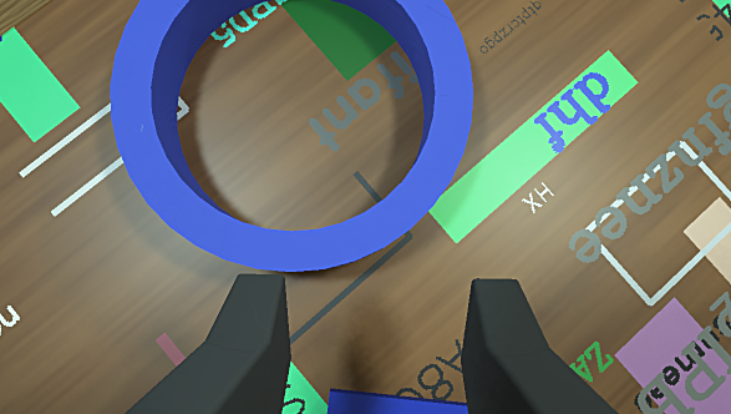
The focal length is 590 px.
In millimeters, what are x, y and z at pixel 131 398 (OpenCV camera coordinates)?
(-67, 55, 172)

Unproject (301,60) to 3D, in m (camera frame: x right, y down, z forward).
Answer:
(-0.020, -0.046, 0.184)

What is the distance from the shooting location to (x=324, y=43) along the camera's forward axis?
0.607 ft

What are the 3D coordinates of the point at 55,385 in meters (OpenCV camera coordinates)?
(-0.088, 0.051, 0.172)

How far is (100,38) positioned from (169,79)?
0.103ft

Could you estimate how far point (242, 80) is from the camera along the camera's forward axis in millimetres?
183

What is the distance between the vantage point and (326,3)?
186 mm

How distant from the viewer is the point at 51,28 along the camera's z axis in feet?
0.600

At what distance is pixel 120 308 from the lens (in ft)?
0.573

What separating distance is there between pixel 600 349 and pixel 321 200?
9.6cm

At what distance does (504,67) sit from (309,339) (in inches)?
4.09

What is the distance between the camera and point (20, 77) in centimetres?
18.1

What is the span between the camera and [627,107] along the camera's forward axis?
7.30 inches

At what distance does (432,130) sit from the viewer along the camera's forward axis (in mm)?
158

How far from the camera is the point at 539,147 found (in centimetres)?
18.3
